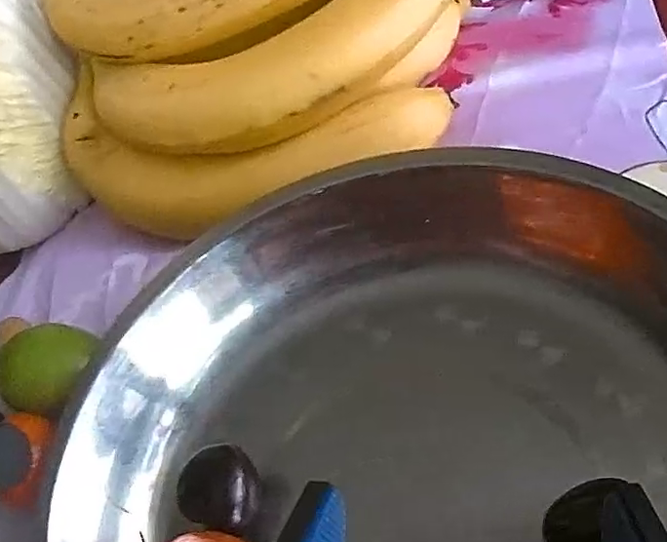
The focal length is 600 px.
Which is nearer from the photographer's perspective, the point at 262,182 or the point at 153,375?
the point at 153,375

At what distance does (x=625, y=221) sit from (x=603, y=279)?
2.1 cm

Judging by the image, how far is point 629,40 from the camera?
9.84 inches

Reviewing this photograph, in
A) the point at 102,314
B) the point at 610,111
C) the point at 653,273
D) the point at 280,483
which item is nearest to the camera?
the point at 653,273

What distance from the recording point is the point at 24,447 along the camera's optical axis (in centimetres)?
16.6

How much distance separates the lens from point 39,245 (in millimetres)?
303

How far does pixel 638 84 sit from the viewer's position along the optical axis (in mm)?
231

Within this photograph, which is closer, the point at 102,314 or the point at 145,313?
the point at 145,313

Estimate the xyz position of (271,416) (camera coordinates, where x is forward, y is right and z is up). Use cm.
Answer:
(19.5, -2.2, -4.8)

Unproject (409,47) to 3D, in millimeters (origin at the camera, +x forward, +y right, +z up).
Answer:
(221, 26, 87)

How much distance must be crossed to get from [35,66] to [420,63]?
0.572ft

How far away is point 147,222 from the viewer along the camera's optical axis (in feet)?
0.825

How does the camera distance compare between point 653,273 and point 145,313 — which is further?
point 145,313

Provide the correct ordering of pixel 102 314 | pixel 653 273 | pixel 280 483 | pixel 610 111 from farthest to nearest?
pixel 102 314
pixel 610 111
pixel 280 483
pixel 653 273

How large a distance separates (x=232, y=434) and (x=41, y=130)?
0.170 metres

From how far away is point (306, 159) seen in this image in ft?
0.763

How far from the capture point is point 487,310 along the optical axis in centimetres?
19.0

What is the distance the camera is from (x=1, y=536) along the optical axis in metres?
0.207

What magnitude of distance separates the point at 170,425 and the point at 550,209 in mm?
145

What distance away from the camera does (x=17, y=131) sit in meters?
0.242

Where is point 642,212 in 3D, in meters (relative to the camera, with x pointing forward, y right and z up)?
(0.156, 0.088, 0.019)

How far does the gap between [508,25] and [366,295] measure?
173 mm

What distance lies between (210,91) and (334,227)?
73mm
